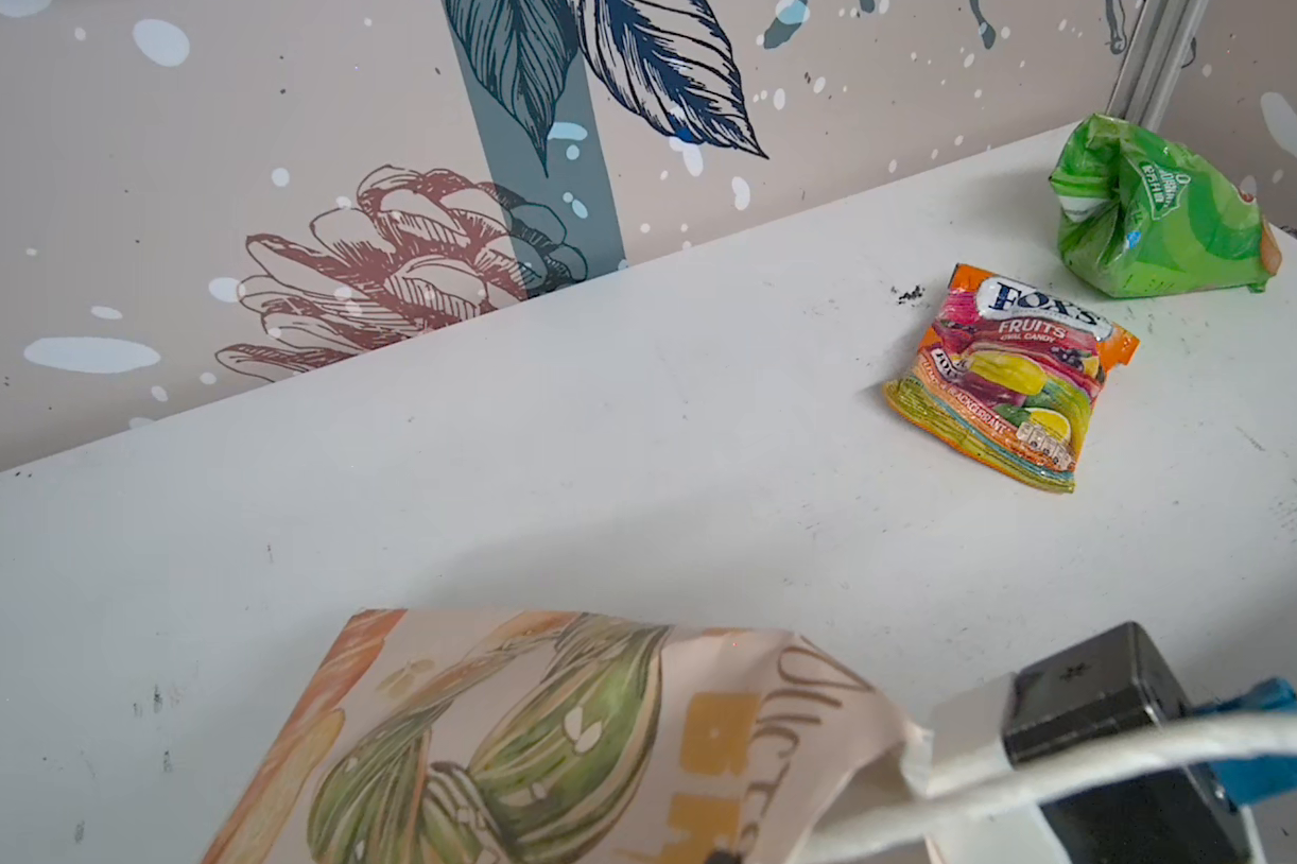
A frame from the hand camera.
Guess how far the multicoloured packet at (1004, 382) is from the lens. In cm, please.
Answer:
45.7 centimeters
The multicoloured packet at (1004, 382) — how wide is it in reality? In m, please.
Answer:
0.116 meters
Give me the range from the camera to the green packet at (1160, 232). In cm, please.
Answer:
50.6 centimeters
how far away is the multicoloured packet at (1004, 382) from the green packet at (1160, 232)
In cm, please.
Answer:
17.2 centimeters
